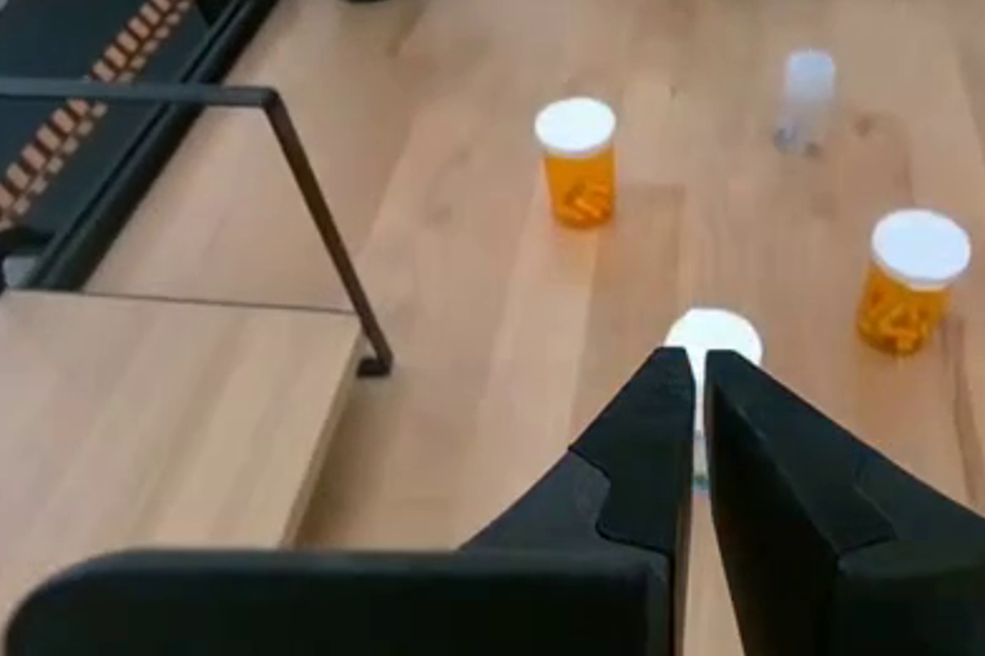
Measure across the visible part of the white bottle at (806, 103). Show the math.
True size ≈ 6.4 cm
Edge pixels: (799, 150), (814, 51)
Apparent size = √((814 - 799)² + (150 - 51)²) = 100 px
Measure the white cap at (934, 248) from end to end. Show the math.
True size ≈ 4.5 cm
Edge pixels: (873, 248), (971, 248)
Apparent size = 971 - 873 = 98 px
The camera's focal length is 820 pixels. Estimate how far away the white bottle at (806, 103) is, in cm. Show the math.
Distance from the camera = focal length × true size / apparent size = 820 × 6.4 / 100 = 52.5 cm
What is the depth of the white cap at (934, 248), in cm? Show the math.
Distance from the camera = focal length × true size / apparent size = 820 × 4.5 / 98 = 37.7 cm
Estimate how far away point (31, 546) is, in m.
0.325
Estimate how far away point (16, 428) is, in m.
0.360
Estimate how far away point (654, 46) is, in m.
0.606
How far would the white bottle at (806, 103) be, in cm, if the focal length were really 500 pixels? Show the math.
Distance from the camera = focal length × true size / apparent size = 500 × 6.4 / 100 = 32.0 cm
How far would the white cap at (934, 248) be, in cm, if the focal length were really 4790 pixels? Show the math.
Distance from the camera = focal length × true size / apparent size = 4790 × 4.5 / 98 = 219.9 cm
